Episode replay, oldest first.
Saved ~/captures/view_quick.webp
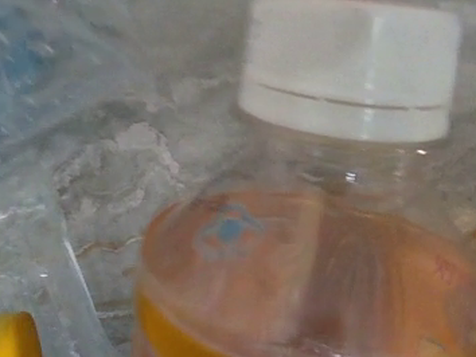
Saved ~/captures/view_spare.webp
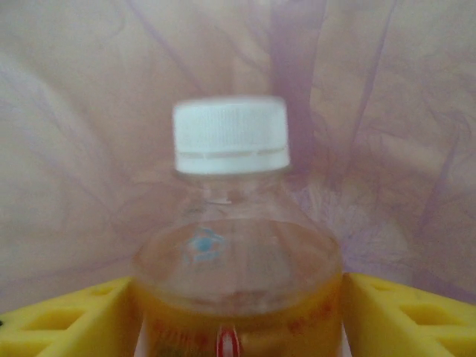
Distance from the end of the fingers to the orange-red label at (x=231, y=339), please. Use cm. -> 2.4
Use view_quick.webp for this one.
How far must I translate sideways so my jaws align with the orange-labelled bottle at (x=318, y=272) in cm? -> 0.8 right
